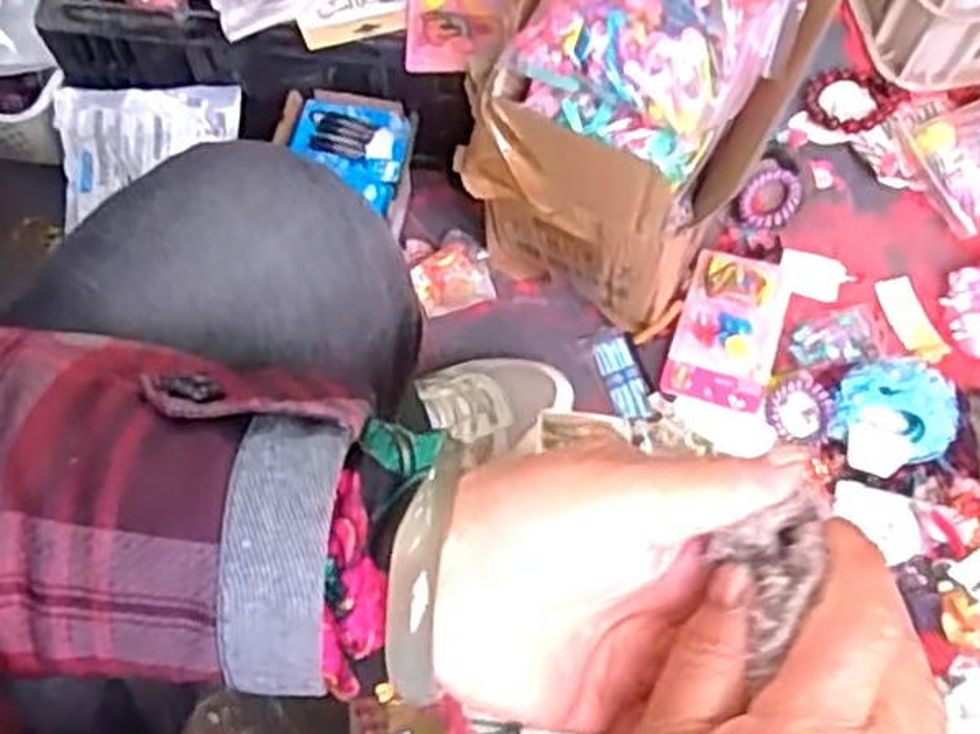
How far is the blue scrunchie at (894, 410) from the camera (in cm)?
80.6
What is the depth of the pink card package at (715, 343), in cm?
83.8
